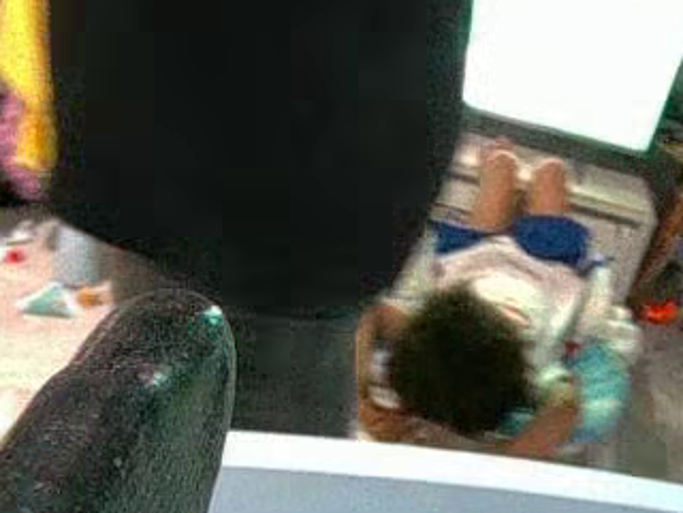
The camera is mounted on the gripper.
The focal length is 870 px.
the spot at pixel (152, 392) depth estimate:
7.8 centimetres.
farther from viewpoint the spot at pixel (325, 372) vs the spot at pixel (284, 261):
The spot at pixel (325, 372).
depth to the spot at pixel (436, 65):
51.2 centimetres.
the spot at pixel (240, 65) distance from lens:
48.6 centimetres.
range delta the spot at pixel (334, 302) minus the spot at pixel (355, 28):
9.5 centimetres.
